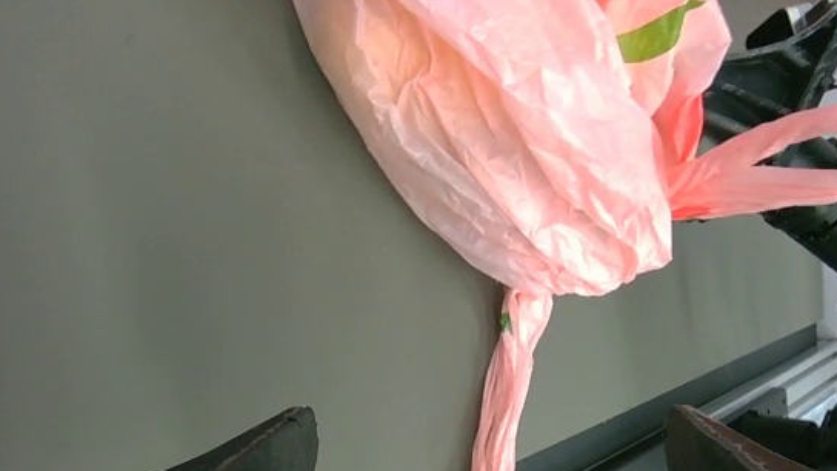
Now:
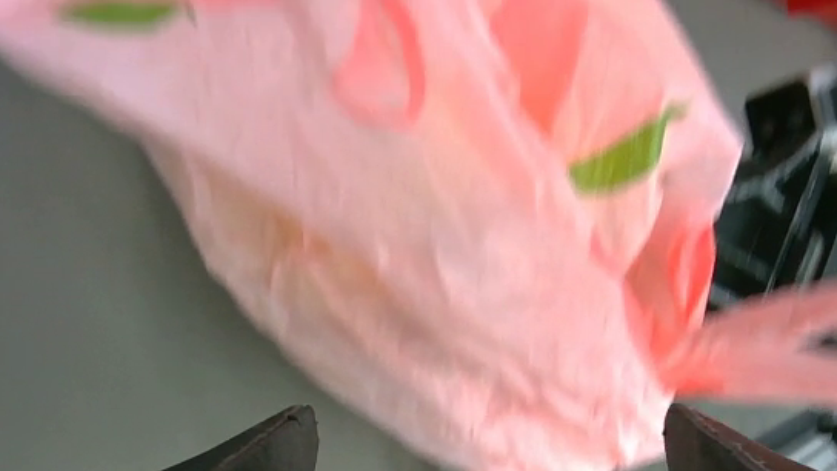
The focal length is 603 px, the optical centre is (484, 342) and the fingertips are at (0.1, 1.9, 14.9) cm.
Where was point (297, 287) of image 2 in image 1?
[418, 105]
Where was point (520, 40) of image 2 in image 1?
out of view
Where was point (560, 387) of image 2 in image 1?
[604, 196]
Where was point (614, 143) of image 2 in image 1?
[648, 25]
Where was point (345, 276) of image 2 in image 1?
[456, 98]
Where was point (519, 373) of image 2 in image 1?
[578, 181]
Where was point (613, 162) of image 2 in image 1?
[645, 38]
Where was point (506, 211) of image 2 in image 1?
[582, 57]
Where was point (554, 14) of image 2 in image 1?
out of view
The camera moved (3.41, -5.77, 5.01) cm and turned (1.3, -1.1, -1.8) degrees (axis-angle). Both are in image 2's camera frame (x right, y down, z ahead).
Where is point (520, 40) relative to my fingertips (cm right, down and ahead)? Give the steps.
Same point in image 1: out of view, so can't triangulate
Estimated depth ≈ 19.2 cm
Right of the camera = (x - centre x) * depth / focal length = (520 - 484) * 19.2 / 603 = 1.1 cm
Down from the camera = (y - centre y) * depth / focal length = (40 - 342) * 19.2 / 603 = -9.6 cm
Offset = (right, down, depth) - fingertips = (1.1, -9.6, 19.2) - (0.1, 1.9, 14.9) = (1.0, -11.5, 4.3) cm
Between the fingers? no
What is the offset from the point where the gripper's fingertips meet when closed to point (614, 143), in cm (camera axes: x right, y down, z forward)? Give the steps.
Same point in image 1: (648, 25)
Lens distortion: small
Corrected for the turn = (648, 25) rotated by (-1.3, 1.1, 1.8) degrees = (668, 46)
Disparity in y = 46 - 143 = -97 px
Pixels from centre = 46 - 342 = -296 px
Depth = (focal length * move down - pixels from centre * move ahead) / disparity = (603 * (-5.77) - (-296) * 5.01) / (-97) = (-3479.31 - (-1482.96)) / (-97) = -1996.35 / (-97) = 20.6 cm
Right of the camera = (x - centre x) * depth / focal length = (614 - 484) * 20.6 / 603 = 4.4 cm
Down from the camera = (y - centre y) * depth / focal length = (143 - 342) * 20.6 / 603 = -6.8 cm
Offset = (right, down, depth) - fingertips = (4.4, -6.8, 20.6) - (0.1, 1.9, 14.9) = (4.3, -8.7, 5.7) cm
Between the fingers? no
